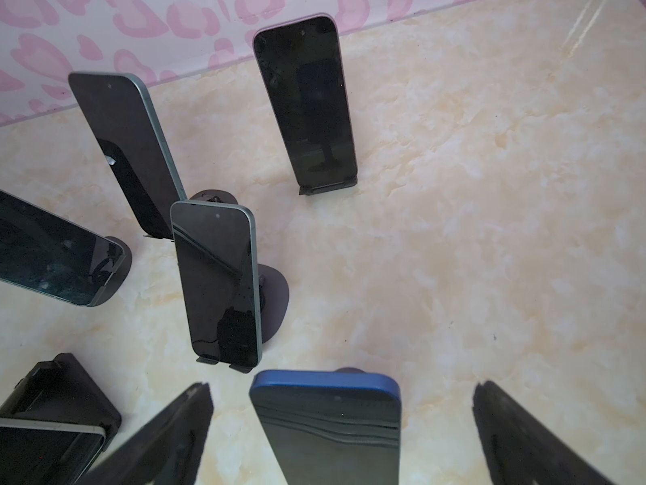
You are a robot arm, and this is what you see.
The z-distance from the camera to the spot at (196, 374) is 29.6 cm.
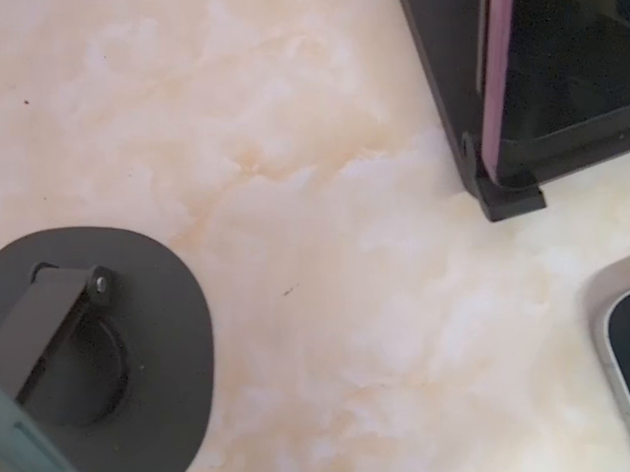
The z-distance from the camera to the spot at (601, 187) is 17.2 cm.
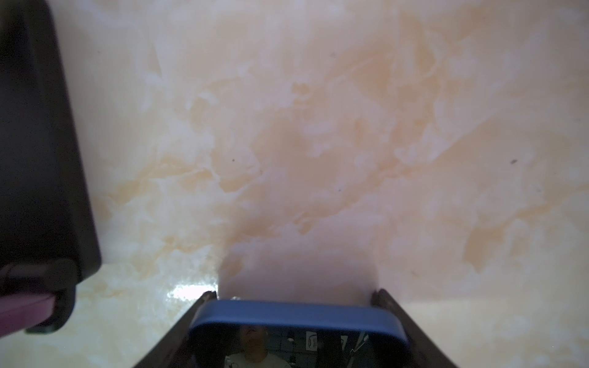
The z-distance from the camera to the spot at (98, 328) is 10.9 cm.
